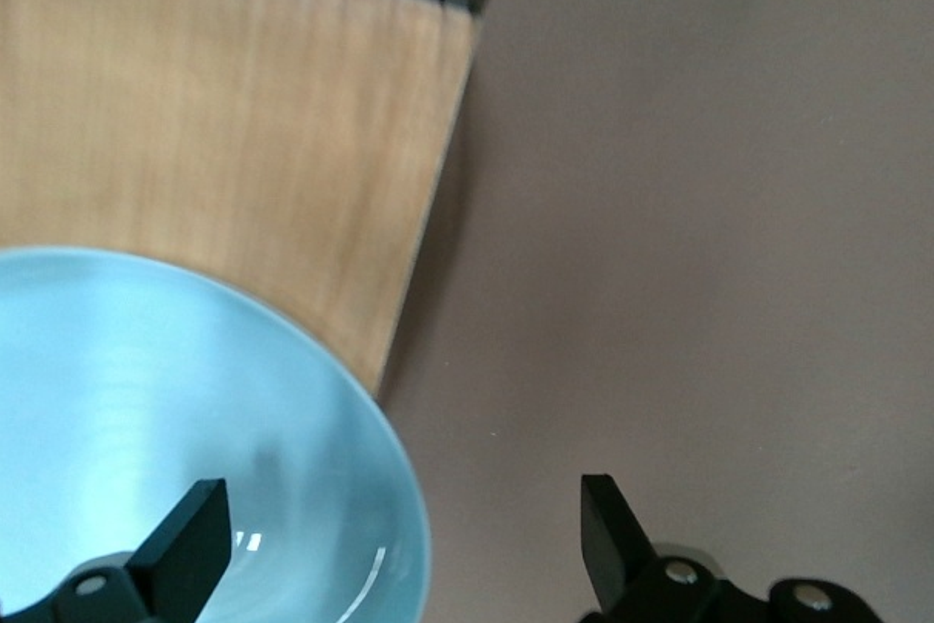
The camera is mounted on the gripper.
Before approaching the plate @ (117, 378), the arm must first move 0.083 m left and 0.028 m up.
From the lens, the plate is about 0.169 m away.
